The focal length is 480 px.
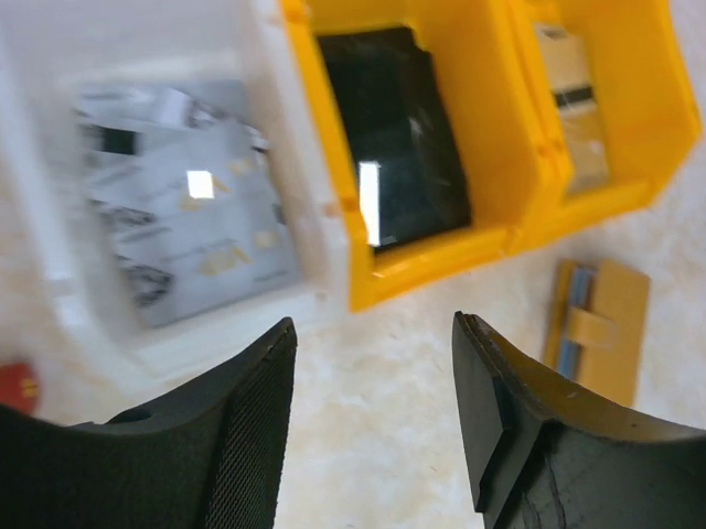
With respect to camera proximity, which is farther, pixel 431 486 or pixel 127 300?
pixel 431 486

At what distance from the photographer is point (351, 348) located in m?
0.300

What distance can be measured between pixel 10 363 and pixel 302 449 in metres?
0.162

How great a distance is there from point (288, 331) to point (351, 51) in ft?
0.753

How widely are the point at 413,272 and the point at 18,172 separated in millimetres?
184

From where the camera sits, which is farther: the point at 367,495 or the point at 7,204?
the point at 367,495

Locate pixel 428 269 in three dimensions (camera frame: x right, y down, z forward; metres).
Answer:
(0.044, 0.003, 0.271)

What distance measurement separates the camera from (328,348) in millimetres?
296

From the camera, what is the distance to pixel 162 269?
0.869 feet

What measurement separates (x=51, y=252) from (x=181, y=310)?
8.7 centimetres

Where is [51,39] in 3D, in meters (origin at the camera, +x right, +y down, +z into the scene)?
(-0.157, -0.118, 0.256)

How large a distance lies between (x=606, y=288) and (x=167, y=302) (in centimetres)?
28.1

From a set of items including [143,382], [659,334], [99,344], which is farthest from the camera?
[659,334]

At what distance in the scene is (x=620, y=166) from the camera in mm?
337

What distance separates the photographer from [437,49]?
301 mm

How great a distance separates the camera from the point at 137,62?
0.894ft

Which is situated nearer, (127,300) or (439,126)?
(127,300)

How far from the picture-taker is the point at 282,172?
0.261m

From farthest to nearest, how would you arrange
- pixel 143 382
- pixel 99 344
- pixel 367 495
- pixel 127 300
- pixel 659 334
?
pixel 659 334
pixel 367 495
pixel 127 300
pixel 143 382
pixel 99 344

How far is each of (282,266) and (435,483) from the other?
6.90 inches

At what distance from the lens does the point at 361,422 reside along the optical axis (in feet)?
0.985

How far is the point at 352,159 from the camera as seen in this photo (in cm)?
29.3

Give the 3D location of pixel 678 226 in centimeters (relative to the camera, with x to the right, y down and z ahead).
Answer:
(27.1, -3.2, 37.7)
